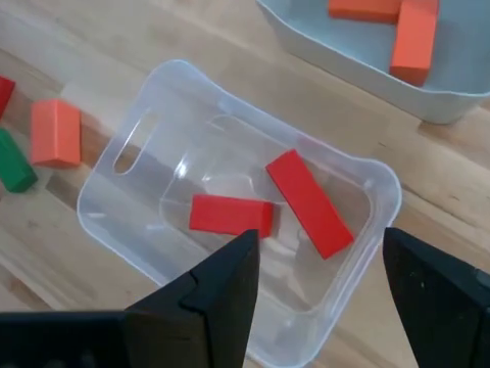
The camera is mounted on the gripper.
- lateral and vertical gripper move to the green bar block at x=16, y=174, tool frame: 29.0 centimetres to the left, 5.0 centimetres down
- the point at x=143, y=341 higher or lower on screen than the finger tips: lower
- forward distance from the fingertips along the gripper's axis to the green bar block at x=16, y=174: 21.5 centimetres
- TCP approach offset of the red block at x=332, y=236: 13.0 centimetres
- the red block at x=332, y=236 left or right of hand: right
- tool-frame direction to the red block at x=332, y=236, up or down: down
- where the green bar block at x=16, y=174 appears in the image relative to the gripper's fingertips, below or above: above
